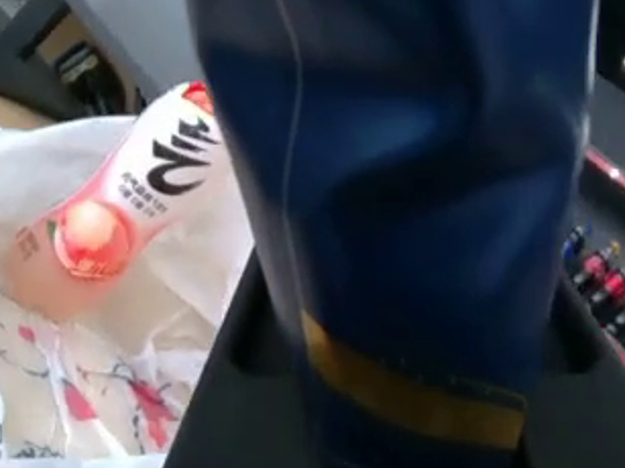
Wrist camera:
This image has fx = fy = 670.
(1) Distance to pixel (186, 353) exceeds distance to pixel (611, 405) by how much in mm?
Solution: 456 mm
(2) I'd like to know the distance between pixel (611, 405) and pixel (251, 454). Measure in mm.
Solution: 41 mm
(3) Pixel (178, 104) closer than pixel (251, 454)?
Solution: no
